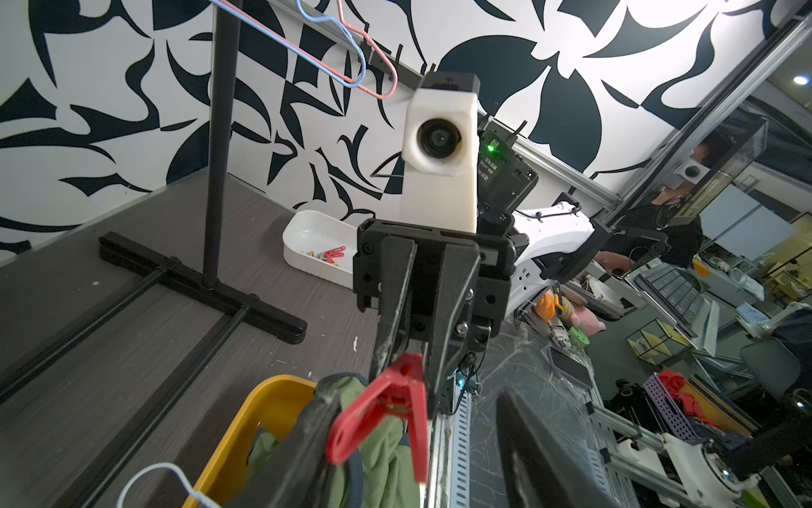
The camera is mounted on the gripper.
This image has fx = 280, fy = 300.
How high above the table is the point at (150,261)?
About 3.7 centimeters
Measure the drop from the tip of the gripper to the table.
About 45.6 centimeters
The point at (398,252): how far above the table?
About 45.5 centimeters
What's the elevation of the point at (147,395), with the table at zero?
About 0.0 centimeters
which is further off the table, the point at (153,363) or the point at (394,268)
The point at (394,268)
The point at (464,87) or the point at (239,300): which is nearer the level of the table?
The point at (239,300)
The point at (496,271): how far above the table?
About 45.7 centimeters
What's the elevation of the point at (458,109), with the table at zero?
About 52.2 centimeters
